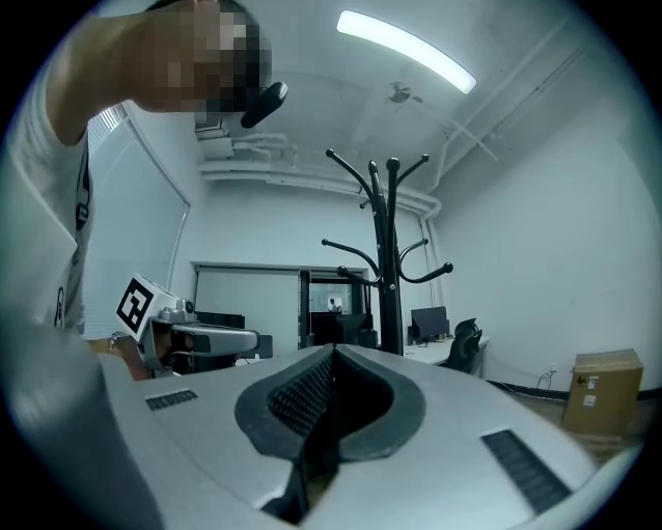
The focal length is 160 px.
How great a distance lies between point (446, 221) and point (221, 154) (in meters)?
3.735

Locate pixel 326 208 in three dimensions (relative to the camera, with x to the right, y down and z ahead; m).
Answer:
(-0.071, -0.841, 2.265)

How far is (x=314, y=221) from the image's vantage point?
2181 mm

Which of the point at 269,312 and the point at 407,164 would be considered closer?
the point at 269,312

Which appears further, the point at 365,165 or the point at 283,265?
the point at 365,165

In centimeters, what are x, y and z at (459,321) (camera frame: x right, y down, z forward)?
(209.4, 92.6, 205.1)

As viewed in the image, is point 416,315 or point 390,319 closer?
point 390,319

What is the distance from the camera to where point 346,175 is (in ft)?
6.519

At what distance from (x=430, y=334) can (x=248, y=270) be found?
2696mm

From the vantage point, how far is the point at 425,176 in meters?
2.482

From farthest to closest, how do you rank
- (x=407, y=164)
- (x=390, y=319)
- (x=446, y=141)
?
(x=407, y=164)
(x=446, y=141)
(x=390, y=319)

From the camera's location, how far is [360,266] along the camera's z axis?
2.180m

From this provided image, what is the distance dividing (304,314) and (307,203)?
159.8 centimetres

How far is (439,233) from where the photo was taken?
2.531 meters

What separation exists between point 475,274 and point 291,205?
294.5 centimetres

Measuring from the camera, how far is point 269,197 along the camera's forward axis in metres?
2.116

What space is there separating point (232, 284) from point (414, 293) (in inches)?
104.94

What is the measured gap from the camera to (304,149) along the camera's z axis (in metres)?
2.108

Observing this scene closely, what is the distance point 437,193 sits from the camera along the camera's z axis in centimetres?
250.5

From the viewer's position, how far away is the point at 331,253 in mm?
2131

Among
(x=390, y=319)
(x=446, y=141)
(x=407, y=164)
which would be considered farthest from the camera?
(x=407, y=164)

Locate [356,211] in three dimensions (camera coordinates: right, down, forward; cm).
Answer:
(39.9, -85.2, 237.0)

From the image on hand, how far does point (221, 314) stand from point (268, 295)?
0.630 meters
